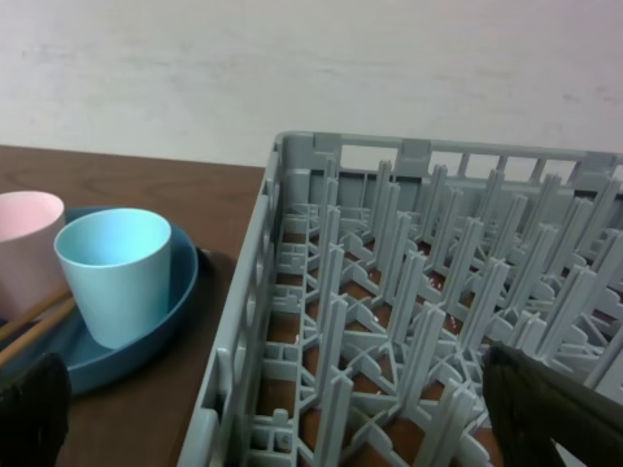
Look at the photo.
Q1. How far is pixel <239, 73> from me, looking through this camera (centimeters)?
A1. 54.6

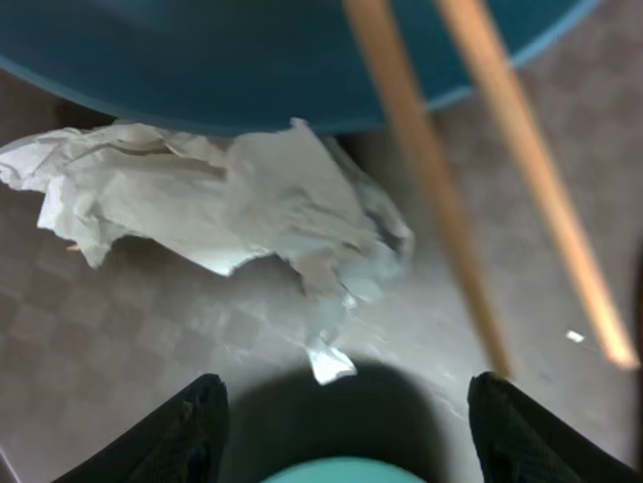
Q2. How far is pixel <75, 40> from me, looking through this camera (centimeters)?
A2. 10.3

